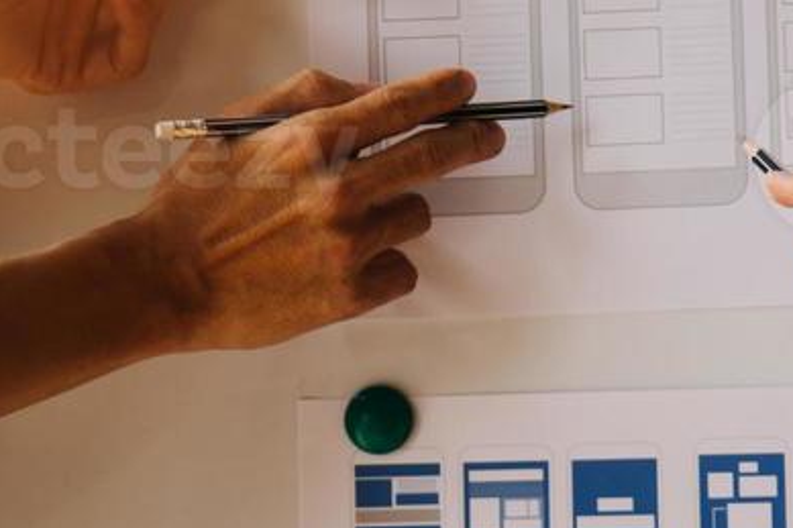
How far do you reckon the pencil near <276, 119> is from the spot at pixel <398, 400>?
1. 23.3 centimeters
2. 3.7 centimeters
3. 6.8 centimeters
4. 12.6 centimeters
4. 12.6 centimeters

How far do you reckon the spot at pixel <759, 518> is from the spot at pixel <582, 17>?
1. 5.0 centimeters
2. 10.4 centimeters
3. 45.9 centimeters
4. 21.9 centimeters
4. 21.9 centimeters

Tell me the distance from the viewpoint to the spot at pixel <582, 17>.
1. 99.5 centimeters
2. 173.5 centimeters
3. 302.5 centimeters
1. 99.5 centimeters

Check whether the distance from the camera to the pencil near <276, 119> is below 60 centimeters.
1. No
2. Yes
1. No

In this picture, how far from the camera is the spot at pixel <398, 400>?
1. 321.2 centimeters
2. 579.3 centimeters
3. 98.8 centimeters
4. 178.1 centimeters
3. 98.8 centimeters

